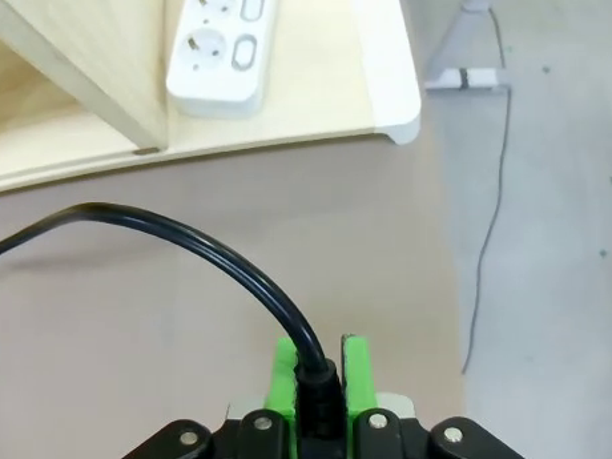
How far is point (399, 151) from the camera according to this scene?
0.426 meters

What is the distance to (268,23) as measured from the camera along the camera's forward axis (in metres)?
0.346

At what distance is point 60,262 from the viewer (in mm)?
416

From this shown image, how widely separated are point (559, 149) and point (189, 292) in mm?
1311

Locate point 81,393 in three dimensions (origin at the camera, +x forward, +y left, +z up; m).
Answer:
(0.403, 0.211, -0.153)

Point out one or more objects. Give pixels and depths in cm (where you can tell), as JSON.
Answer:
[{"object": "cable", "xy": [184, 230]}, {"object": "power strip", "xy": [224, 19], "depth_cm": 34.2}]

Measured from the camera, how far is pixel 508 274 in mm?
1308

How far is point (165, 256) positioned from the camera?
1.364 feet

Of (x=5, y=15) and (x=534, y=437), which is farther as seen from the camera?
(x=534, y=437)

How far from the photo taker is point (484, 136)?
134.5 cm

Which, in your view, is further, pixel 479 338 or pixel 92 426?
pixel 479 338

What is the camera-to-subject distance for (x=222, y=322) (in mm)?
410

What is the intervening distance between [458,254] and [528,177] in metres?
0.325

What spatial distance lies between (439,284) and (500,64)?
1207mm

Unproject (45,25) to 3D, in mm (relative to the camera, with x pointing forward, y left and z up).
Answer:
(174, 111, 87)

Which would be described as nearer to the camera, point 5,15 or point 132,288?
point 5,15

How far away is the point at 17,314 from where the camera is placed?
0.411m

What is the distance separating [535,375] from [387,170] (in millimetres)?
1148
